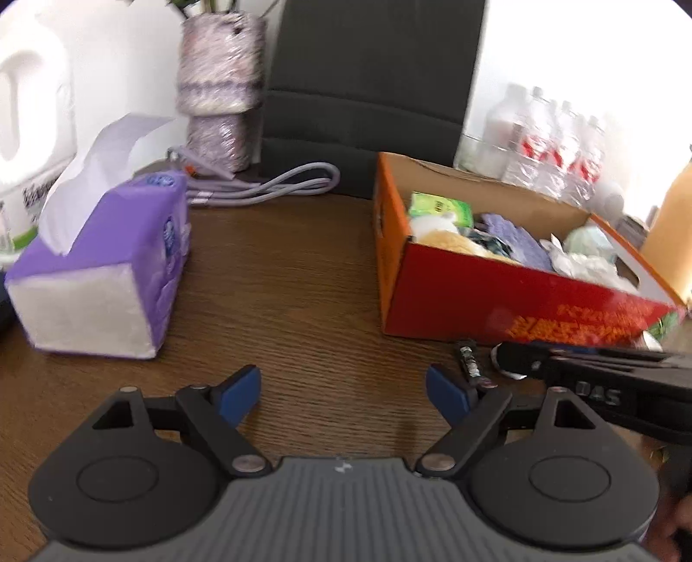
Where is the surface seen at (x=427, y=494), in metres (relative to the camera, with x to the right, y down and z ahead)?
(0.015, 0.038, 0.050)

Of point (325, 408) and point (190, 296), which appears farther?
point (190, 296)

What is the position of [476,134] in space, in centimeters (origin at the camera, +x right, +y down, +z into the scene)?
(21.6, -25.4, 45.6)

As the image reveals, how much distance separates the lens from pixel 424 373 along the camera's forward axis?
0.190 meters

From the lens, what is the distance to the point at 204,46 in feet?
0.965

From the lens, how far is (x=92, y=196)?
14.4 centimetres

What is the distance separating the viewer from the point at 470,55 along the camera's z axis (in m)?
0.292

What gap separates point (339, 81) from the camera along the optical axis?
334mm

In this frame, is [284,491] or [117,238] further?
[117,238]

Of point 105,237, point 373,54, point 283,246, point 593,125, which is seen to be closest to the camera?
point 105,237

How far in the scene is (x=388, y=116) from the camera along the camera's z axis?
0.355 meters

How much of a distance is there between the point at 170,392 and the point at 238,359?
0.147 feet

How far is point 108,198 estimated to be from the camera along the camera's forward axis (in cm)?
15.6

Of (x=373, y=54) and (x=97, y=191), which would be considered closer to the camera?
(x=97, y=191)

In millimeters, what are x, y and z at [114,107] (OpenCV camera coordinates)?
(-437, -345, 424)

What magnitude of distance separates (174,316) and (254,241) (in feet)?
0.366

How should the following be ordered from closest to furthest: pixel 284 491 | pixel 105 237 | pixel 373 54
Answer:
pixel 284 491 → pixel 105 237 → pixel 373 54

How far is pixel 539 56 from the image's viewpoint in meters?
0.352

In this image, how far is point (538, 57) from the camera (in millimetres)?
354

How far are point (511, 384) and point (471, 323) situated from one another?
0.050 m

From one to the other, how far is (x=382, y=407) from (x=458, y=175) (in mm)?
297

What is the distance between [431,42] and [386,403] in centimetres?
38.7

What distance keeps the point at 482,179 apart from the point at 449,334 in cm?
24.3
